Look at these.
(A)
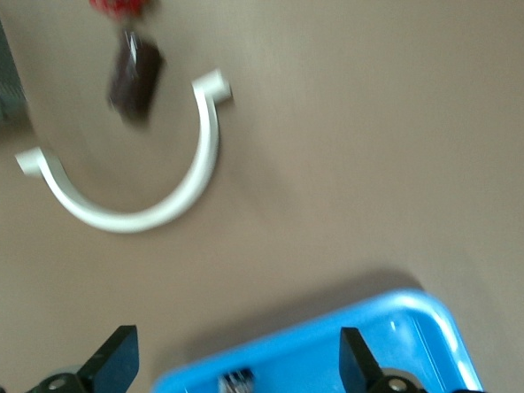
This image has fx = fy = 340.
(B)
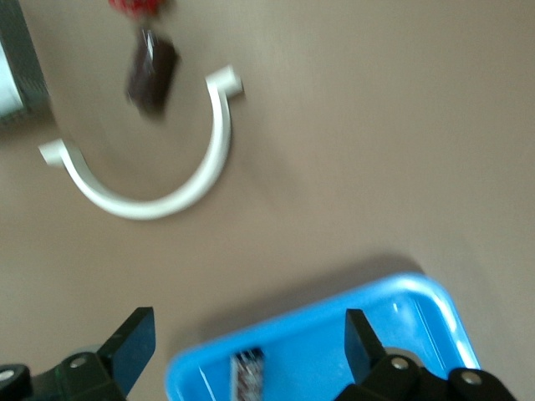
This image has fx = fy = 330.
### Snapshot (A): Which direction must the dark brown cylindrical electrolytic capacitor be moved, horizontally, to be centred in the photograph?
Right

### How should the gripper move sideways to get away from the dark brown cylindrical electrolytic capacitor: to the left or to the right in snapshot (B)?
Right

